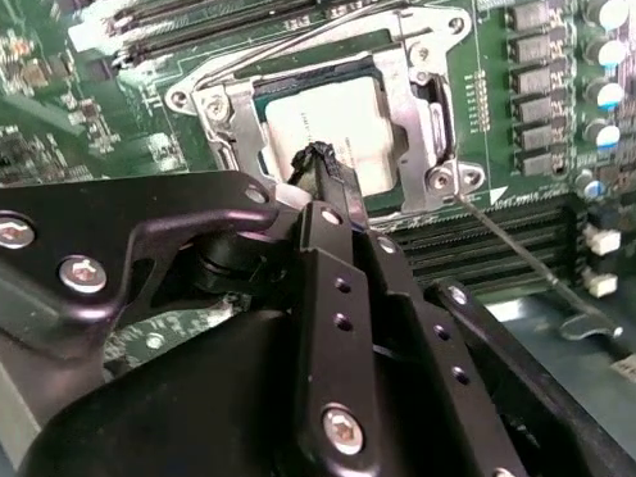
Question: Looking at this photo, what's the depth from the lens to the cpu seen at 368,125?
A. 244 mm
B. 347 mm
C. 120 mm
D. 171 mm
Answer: D.

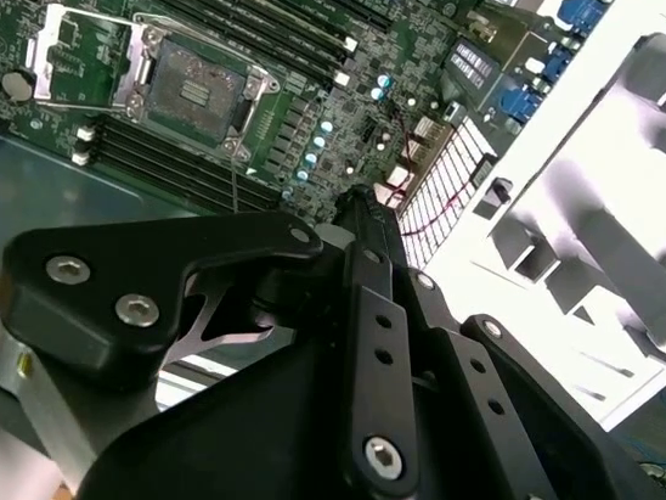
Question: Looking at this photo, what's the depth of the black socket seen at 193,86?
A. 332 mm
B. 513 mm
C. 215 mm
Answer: A.

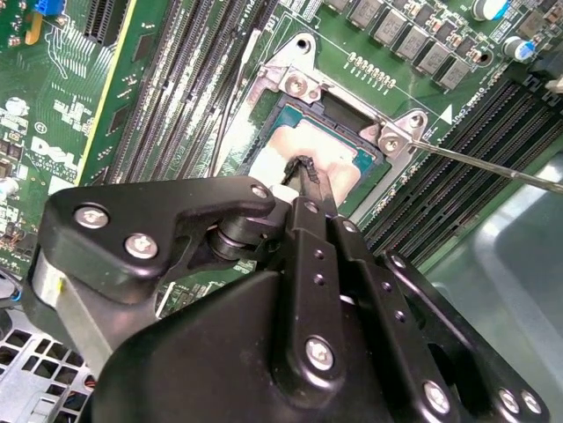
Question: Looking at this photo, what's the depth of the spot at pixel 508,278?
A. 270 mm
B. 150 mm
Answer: B.

